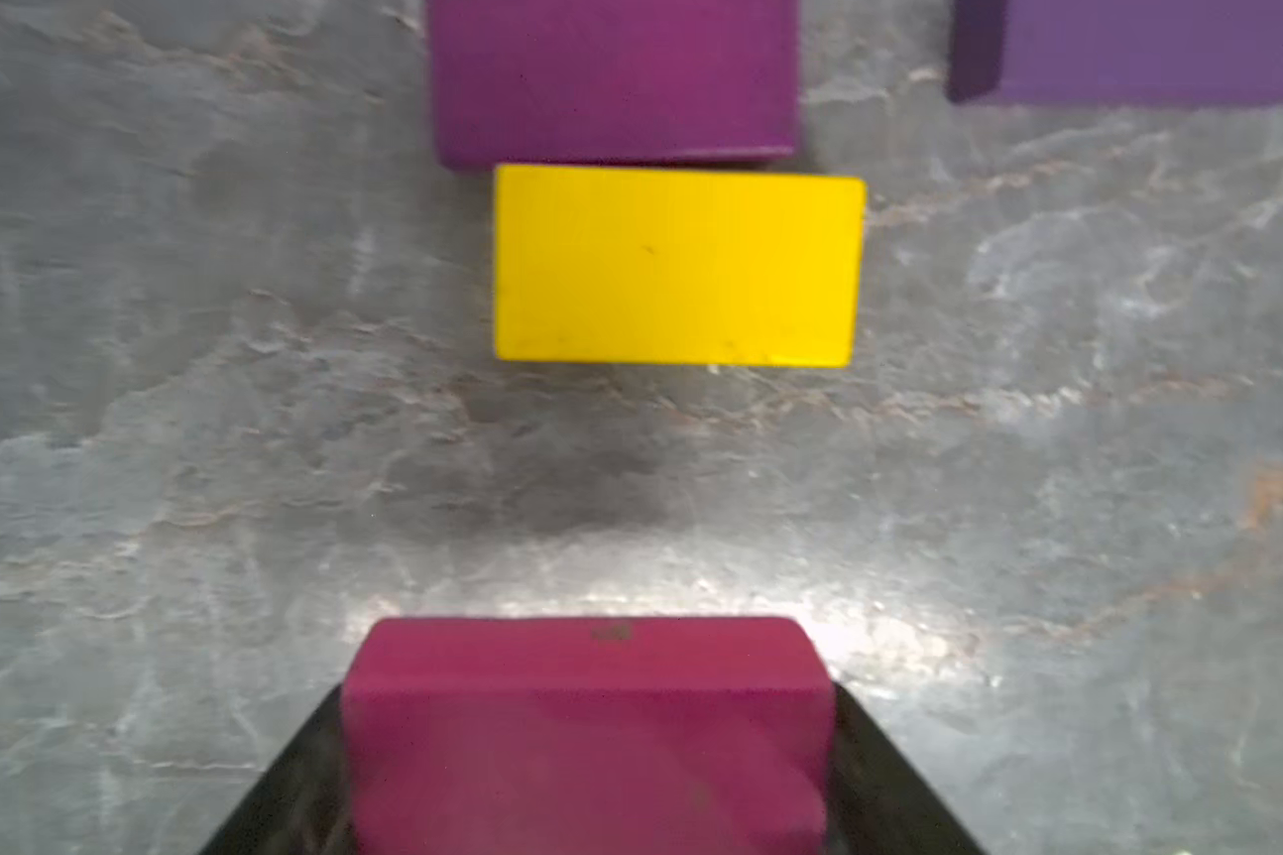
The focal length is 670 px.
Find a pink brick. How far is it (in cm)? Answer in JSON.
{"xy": [593, 754], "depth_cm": 8.2}
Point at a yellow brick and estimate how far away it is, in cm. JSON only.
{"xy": [652, 266], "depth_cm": 10.9}
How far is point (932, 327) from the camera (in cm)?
12.8
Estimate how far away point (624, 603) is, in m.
0.133
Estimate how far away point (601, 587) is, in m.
0.132
